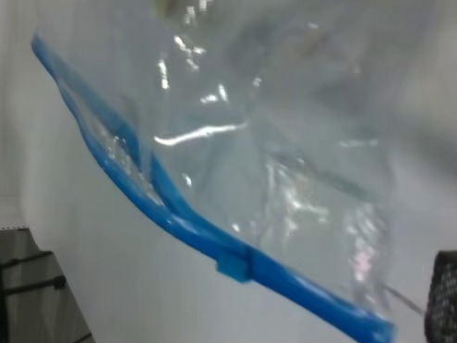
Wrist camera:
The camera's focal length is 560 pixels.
### How far should you strafe to line up with the small blue slider at (234, 266)?
0.008 m right

### fingertips to the bag at (274, 110), full move in tool frame pls
0.030 m right, 0.001 m up, 0.114 m forward

### Please estimate how far the small blue slider at (234, 266) lies ahead of the gripper tips along its pointing axis.
0.037 m

